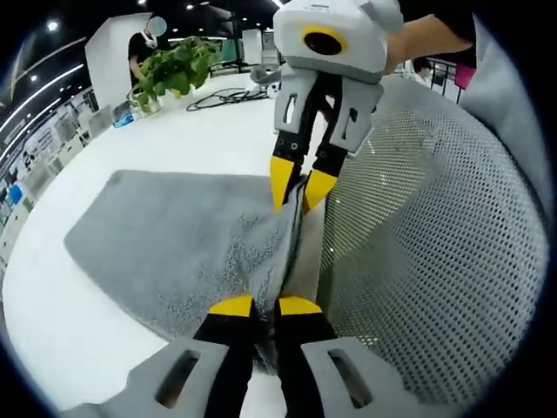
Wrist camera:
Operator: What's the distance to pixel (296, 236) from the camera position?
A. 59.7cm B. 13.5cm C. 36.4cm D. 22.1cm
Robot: B
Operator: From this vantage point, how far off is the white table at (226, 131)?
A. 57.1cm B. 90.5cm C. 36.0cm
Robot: C
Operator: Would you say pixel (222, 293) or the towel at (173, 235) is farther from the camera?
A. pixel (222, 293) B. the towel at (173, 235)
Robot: B
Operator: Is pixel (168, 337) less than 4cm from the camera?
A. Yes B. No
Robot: B
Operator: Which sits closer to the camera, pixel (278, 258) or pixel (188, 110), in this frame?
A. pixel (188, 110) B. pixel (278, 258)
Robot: B
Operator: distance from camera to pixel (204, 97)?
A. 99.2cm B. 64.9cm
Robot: B
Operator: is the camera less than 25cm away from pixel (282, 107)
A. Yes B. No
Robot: A
